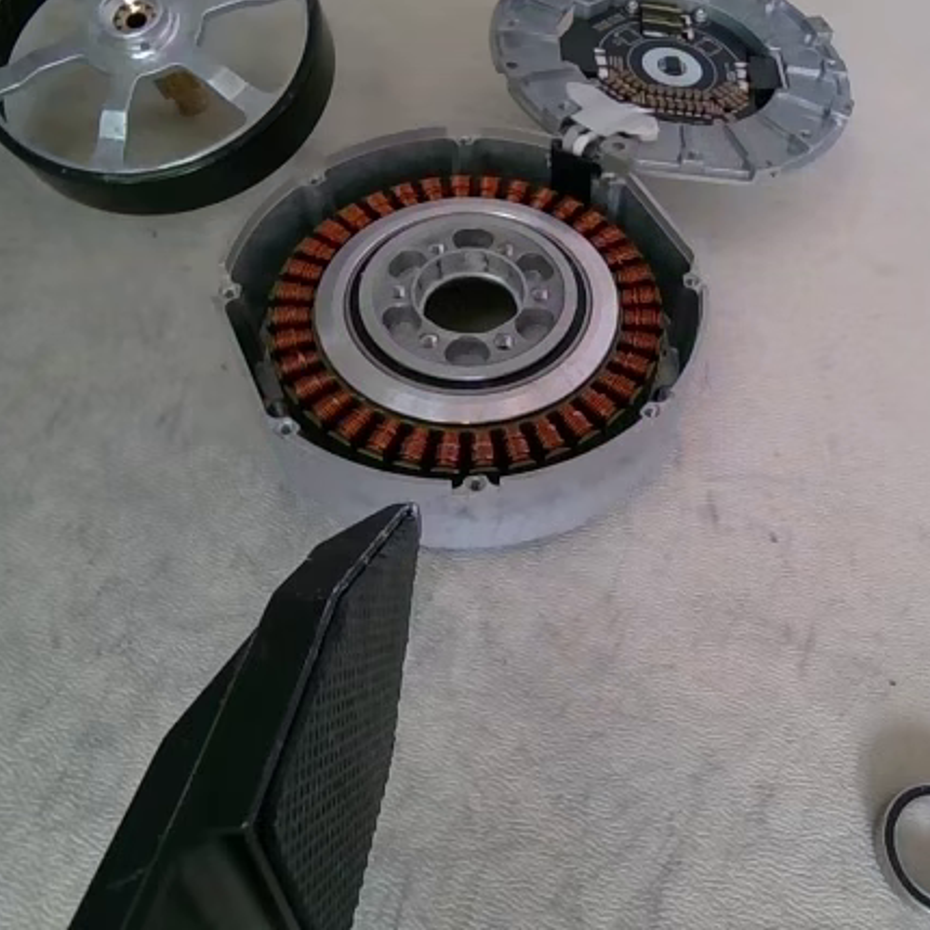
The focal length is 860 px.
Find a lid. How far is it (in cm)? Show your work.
Pixel: (686, 42)
Opposite edges: (492, 36), (849, 91)
Size in pixels = √((849 − 492)² + (91 − 36)²) = 361 px
Physical size ≈ 9.0 cm
Depth = focal length × physical size / size in pixels = 860 × 9.0 / 361 = 21.4 cm
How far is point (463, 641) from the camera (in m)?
0.152
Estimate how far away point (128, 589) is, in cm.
14.8
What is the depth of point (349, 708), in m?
0.076
